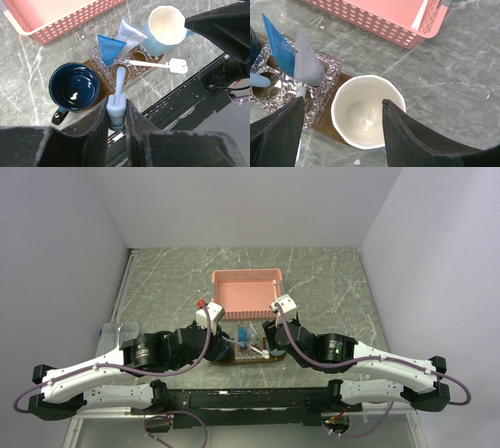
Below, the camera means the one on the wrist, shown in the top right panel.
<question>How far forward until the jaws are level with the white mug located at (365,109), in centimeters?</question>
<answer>5 centimeters</answer>
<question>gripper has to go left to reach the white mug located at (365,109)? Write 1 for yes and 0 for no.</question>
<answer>0</answer>
